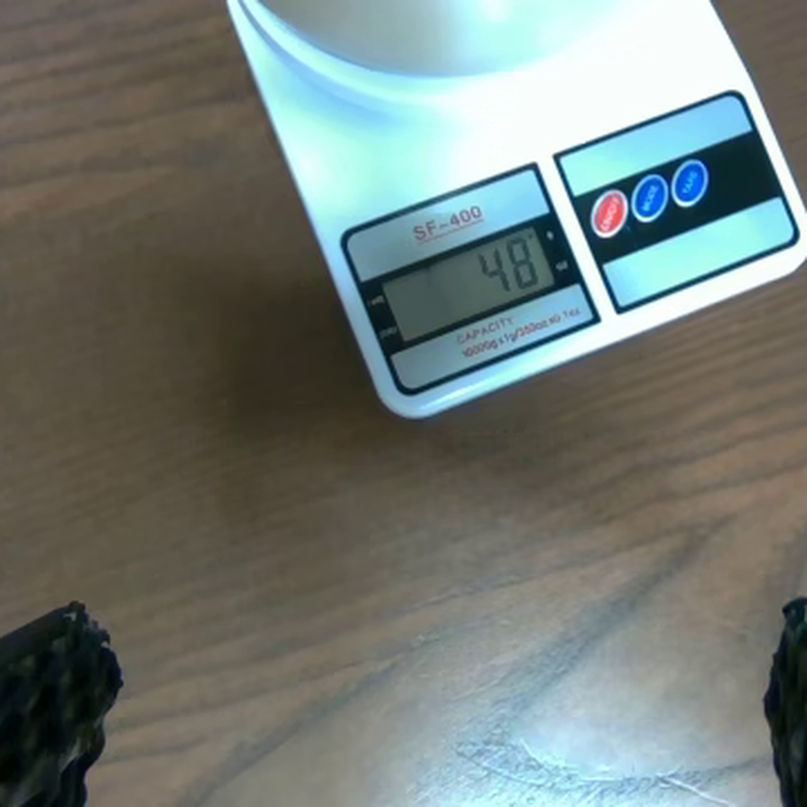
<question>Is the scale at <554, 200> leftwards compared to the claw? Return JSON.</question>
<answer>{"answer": false}</answer>
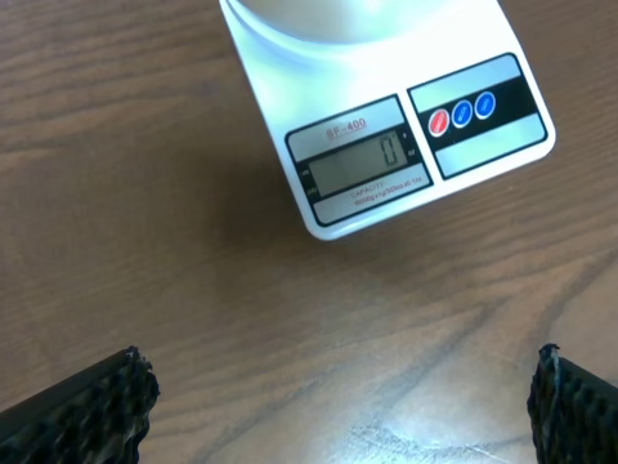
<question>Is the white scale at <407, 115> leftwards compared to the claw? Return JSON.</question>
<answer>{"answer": false}</answer>
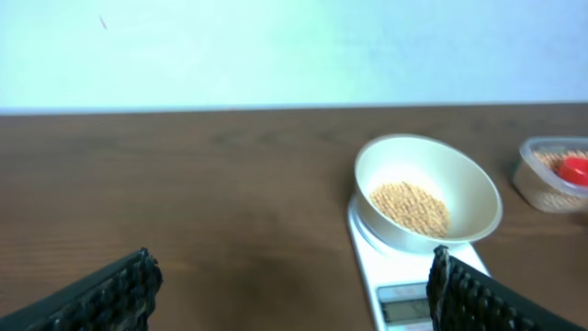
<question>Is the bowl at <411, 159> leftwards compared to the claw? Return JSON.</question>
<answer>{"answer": false}</answer>
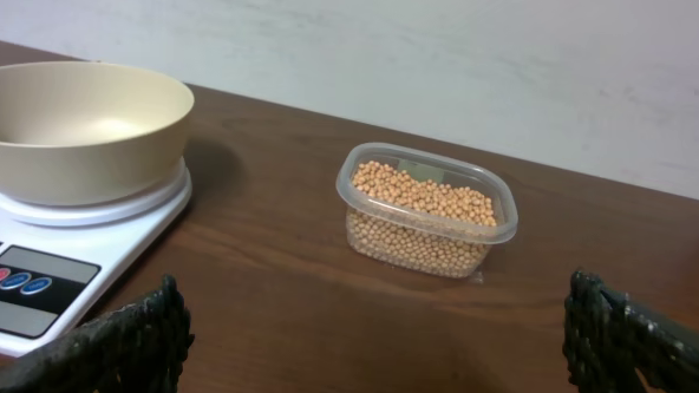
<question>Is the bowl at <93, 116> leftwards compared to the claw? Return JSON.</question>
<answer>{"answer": true}</answer>
